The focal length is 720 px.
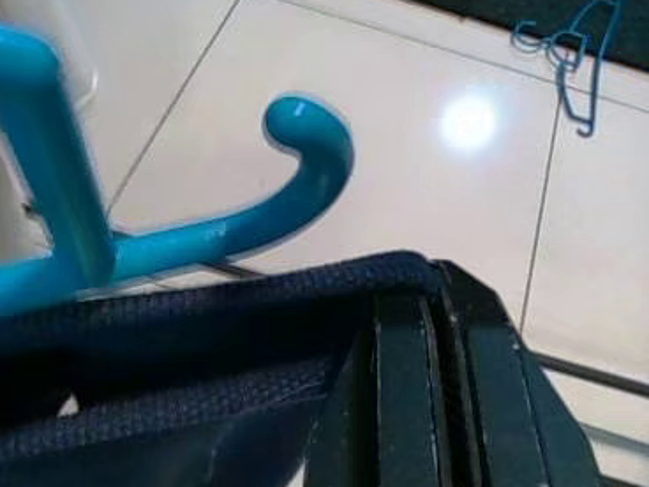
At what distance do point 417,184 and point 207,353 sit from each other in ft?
2.78

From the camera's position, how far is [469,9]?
1075mm

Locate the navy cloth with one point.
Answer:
[53, 397]

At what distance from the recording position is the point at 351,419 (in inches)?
3.01

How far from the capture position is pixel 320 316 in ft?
0.32

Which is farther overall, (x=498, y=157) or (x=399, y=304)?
(x=498, y=157)

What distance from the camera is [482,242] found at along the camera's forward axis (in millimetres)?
899

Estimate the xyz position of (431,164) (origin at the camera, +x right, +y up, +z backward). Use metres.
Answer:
(0.144, 0.106, -0.946)

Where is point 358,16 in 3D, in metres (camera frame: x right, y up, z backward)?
(0.053, 0.345, -1.056)

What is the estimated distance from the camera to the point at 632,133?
0.99 meters

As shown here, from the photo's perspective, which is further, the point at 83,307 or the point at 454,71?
the point at 454,71

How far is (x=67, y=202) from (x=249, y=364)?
0.111ft

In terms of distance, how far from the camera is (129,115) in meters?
0.94

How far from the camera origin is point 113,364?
0.10 m

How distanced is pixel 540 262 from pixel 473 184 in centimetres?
13.5

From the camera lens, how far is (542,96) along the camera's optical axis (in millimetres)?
1015

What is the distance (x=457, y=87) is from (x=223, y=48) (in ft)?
1.12

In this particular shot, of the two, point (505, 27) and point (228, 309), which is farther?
point (505, 27)
